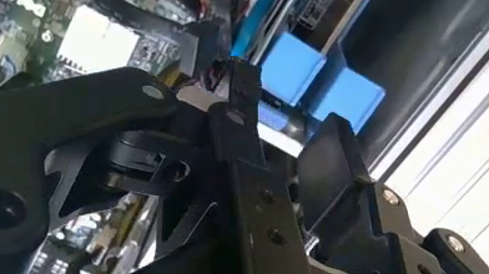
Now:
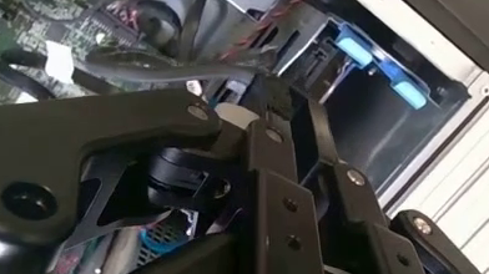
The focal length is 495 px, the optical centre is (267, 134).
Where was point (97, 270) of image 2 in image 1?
hidden
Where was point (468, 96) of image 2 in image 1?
out of view
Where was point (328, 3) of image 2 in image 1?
out of view
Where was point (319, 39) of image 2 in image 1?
out of view
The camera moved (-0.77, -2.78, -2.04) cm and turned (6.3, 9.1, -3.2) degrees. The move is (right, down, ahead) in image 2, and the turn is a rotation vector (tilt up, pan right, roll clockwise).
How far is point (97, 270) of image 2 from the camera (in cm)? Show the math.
Match in image 1: hidden, so can't triangulate
Depth ≈ 31.5 cm
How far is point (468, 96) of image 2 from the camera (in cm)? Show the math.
Match in image 1: out of view, so can't triangulate
Depth ≈ 20.9 cm
